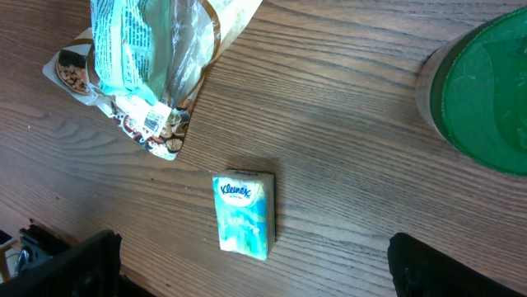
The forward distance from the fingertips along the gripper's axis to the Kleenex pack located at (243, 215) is 0.12m.
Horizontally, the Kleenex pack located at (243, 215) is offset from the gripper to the left.
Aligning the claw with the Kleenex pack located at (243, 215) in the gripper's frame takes 0.02m left and 0.08m down.
